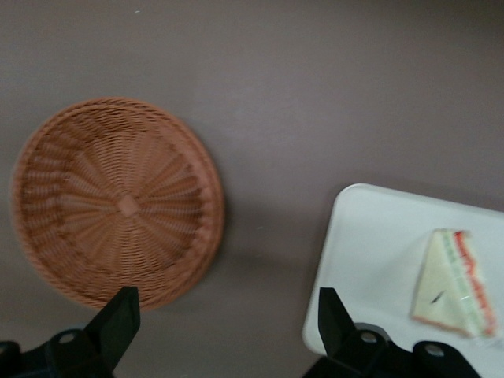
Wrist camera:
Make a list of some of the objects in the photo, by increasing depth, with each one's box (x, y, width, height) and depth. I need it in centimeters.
white tray: [303, 183, 201, 195], 44.6 cm
brown wicker basket: [12, 98, 212, 212], 44.8 cm

